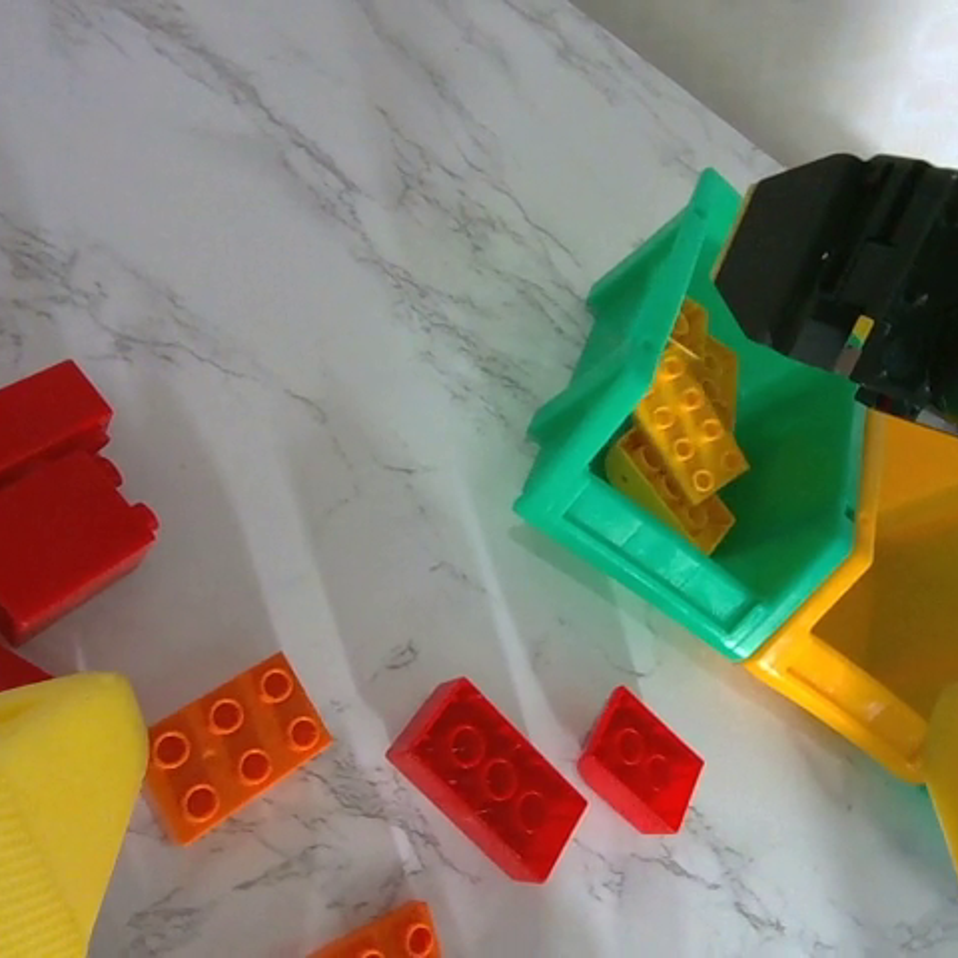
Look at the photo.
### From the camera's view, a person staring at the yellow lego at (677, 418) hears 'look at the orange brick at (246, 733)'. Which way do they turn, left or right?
left

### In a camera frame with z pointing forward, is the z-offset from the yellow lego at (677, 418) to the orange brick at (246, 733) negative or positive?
negative

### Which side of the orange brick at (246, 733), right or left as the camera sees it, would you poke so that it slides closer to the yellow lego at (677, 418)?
left

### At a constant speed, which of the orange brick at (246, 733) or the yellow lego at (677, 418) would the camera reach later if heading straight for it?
the yellow lego

